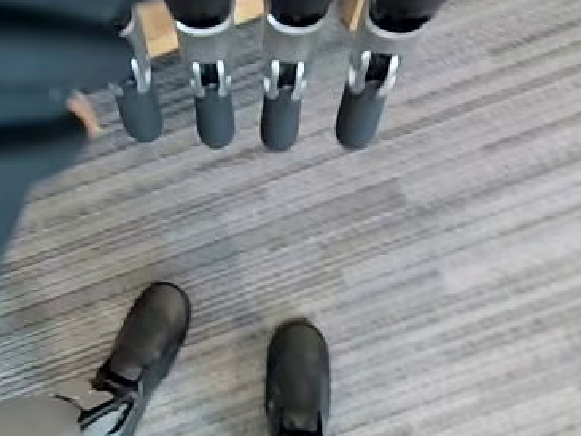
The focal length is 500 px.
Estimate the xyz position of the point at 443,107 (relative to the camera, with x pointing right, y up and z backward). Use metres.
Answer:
(0.187, 0.138, -0.654)

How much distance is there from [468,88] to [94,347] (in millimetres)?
561

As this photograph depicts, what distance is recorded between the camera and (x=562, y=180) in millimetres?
658

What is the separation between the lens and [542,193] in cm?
65.4

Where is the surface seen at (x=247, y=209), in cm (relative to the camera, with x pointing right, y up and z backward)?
(-5.4, 1.1, -61.8)

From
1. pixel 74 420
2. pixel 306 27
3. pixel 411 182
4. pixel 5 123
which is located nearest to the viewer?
pixel 5 123

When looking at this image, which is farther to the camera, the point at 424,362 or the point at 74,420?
the point at 424,362

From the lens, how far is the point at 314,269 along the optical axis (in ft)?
2.03

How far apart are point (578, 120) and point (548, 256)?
6.87 inches

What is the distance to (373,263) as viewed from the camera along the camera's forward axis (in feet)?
2.05

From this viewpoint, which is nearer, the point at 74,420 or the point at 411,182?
the point at 74,420

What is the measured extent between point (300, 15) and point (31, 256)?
0.55 m

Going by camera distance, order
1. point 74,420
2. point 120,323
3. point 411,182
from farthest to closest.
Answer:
point 411,182 → point 120,323 → point 74,420

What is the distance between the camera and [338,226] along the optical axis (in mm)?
627

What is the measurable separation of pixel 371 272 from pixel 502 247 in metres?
0.16

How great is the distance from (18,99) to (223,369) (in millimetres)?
576

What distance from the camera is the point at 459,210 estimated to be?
0.64m

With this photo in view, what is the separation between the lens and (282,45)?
0.16 meters

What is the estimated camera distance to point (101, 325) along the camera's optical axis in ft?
1.92

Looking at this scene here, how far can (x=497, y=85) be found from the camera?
2.178 feet

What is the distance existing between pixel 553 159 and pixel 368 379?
35.0 cm

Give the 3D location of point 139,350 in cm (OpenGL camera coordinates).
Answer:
(-16.2, -14.3, -52.3)
